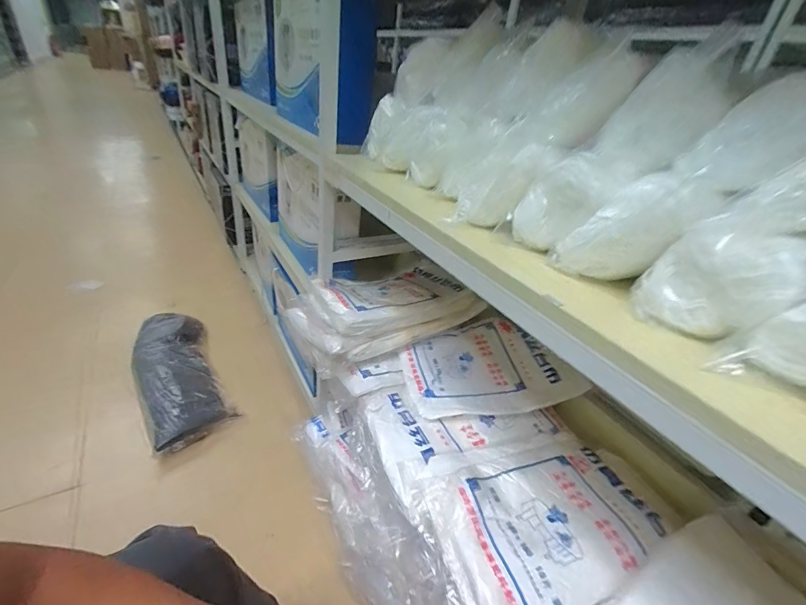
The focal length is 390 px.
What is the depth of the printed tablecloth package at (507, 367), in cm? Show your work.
Edge pixels: (415, 406), (572, 367)
Physical size ≈ 31.1 cm
Size in the image = √((572 − 415)² + (406 − 367)²) = 162 px
Distance from the camera = focal length × physical size / size in the image = 390 × 31.1 / 162 = 74.9 cm
